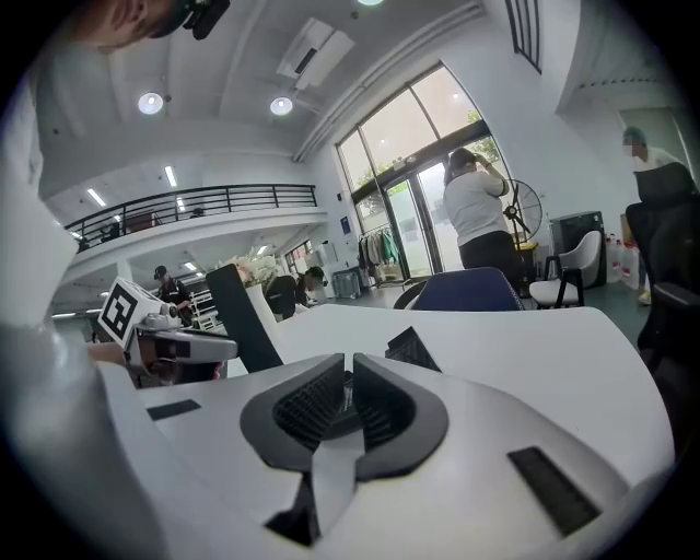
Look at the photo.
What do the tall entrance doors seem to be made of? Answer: Glass with dark frames
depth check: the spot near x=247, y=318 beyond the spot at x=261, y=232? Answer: No
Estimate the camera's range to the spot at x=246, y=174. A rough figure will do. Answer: Approx. 3.8 meters
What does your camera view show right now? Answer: It shows a bright, high-ceilinged indoor workspace with a white table in front of your gripper, several people, chairs, a railed upper level and tall glass doors.
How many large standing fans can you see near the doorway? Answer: One
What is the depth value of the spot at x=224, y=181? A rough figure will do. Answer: Approx. 3.4 meters
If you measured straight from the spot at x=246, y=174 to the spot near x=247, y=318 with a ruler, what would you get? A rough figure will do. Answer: Approx. 5.3 meters
